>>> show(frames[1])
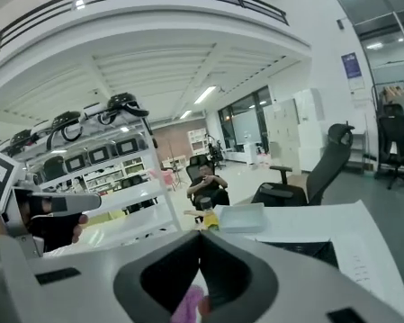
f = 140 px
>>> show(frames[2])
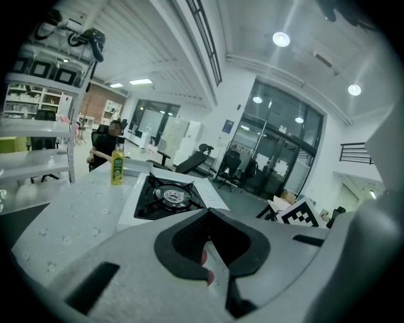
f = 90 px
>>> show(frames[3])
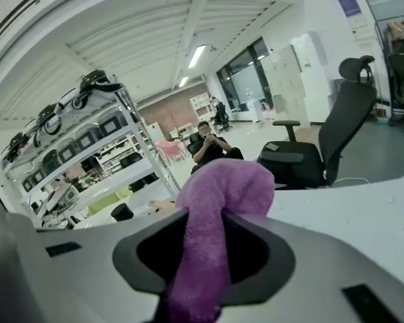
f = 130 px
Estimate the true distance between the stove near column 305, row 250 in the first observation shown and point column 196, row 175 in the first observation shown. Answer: 6.9 ft
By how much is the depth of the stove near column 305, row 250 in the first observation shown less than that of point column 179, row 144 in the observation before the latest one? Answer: 9.7 ft
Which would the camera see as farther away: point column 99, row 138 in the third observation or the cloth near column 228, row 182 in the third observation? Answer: Point column 99, row 138 in the third observation
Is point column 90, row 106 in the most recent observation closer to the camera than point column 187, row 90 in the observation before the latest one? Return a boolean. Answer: True
